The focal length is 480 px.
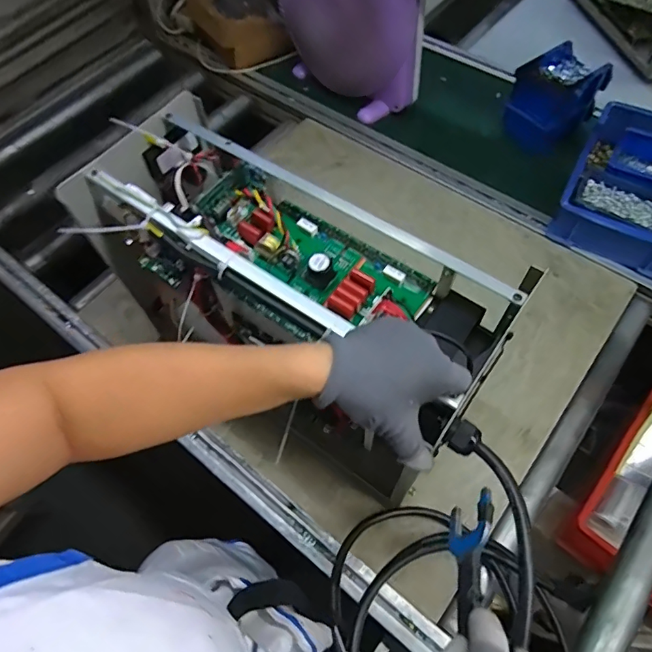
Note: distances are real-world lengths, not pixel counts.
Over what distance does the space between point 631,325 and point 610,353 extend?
0.236 feet

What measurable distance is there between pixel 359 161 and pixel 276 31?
40.1 centimetres

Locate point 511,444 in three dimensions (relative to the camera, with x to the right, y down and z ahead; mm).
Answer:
(256, 163, 658)

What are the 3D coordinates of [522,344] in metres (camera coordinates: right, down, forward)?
(0.304, 0.029, 0.742)

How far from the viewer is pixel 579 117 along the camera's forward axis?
0.915m

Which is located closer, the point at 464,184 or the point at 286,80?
the point at 464,184

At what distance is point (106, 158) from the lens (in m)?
0.526

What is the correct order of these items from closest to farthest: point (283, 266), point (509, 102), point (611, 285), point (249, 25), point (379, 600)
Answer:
point (283, 266)
point (379, 600)
point (611, 285)
point (509, 102)
point (249, 25)

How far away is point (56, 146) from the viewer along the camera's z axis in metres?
1.087

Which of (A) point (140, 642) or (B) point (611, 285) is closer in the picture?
(A) point (140, 642)

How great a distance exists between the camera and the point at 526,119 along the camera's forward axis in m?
0.887

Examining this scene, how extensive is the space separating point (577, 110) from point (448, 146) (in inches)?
9.40

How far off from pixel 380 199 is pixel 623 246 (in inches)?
16.44

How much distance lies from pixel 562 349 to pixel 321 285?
45.0cm

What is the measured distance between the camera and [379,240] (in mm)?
595

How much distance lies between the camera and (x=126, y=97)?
1.132 meters

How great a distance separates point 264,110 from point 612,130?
0.687m

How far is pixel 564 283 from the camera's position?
0.775 m

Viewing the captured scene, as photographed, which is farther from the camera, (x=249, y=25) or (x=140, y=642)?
(x=249, y=25)

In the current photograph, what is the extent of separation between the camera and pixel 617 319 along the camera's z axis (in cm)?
74.6

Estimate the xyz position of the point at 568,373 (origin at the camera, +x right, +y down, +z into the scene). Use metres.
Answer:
(0.360, 0.070, 0.712)

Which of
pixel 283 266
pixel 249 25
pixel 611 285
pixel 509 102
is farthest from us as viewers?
pixel 249 25

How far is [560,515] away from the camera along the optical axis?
0.828 metres
